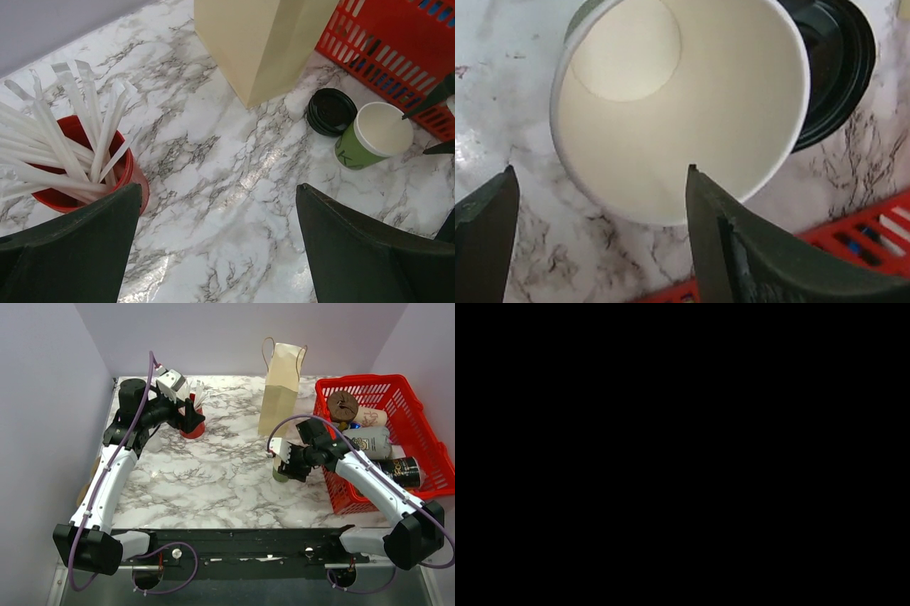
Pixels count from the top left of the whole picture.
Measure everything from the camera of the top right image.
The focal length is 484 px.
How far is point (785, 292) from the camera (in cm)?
6.1
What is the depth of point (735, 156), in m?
0.187
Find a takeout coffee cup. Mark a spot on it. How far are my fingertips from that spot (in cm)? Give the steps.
Where the fingertips would meet: pixel (600, 185), depth ≈ 14.9 cm
Takeout coffee cup: pixel (678, 95), depth ≈ 25.4 cm
Ahead = object depth - fingertip depth = 25.4 - 14.9 = 10.5 cm
Right of the fingertips ≈ 3.7 cm
Down from the fingertips ≈ -3.4 cm
Distance = sqrt(ahead^2 + right^2 + down^2) = sqrt(10.5^2 + 3.7^2 + (-3.4)^2) = 11.6 cm
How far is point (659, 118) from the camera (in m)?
0.244
